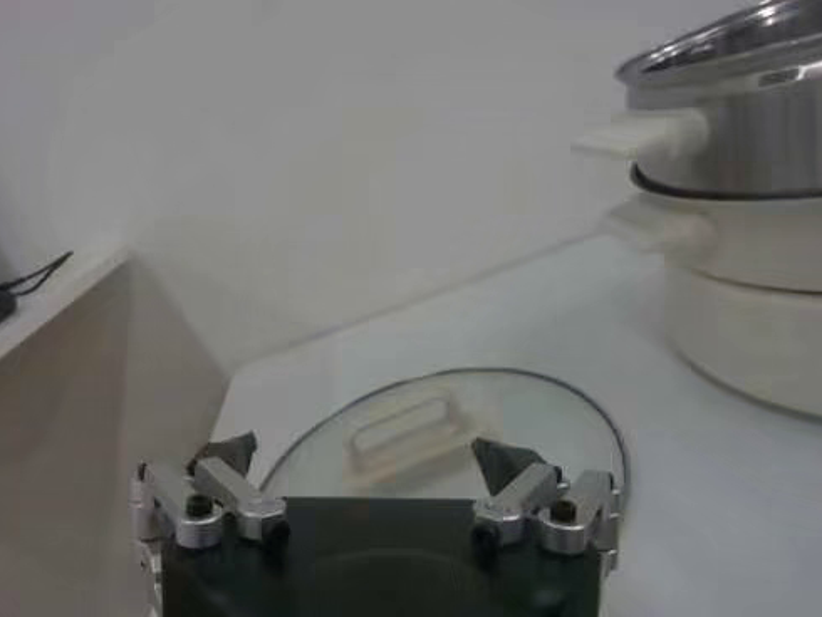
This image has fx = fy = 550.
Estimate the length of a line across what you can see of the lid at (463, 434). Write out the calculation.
Physical size ≈ 26.1 cm
Edge pixels: (307, 434), (618, 434)
Size in the image = 618 - 307 = 311 px
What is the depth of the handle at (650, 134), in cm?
30.2
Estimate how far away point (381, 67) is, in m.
0.617
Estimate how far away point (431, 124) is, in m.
0.641
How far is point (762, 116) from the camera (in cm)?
26.2
